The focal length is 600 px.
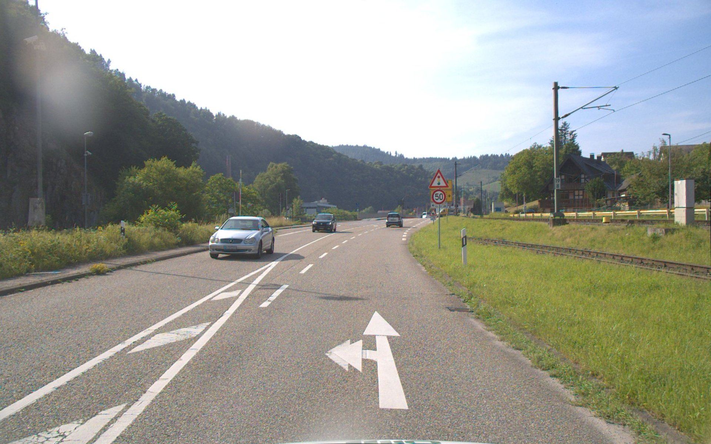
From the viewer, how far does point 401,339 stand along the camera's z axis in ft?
23.5

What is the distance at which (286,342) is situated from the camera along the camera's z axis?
687cm

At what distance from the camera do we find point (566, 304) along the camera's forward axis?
820 cm

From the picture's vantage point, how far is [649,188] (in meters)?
52.5

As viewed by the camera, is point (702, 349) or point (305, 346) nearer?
point (702, 349)

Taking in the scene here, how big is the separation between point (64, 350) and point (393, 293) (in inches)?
249

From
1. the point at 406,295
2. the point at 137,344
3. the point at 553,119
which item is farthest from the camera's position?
the point at 553,119

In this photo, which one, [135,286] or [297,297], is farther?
[135,286]

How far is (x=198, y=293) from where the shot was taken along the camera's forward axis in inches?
422

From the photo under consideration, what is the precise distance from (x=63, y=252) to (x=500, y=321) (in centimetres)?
1254

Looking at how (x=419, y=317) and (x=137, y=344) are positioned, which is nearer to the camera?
(x=137, y=344)

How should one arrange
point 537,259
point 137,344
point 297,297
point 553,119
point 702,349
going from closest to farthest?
point 702,349
point 137,344
point 297,297
point 537,259
point 553,119

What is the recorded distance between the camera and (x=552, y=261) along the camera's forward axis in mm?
14984

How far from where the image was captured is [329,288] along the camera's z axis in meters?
11.7

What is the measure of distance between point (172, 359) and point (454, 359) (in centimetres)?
285

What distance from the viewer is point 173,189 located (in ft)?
199

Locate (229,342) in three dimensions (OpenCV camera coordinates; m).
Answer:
(-1.48, 1.32, 6.70)

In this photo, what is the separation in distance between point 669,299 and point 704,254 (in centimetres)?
916

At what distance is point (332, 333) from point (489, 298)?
11.7 feet

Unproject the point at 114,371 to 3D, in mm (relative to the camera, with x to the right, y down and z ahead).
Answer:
(-2260, 1336, 5480)

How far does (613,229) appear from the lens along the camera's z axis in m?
24.5

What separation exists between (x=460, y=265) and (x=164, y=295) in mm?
7464

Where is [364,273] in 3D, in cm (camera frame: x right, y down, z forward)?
(8, 131, 1480)
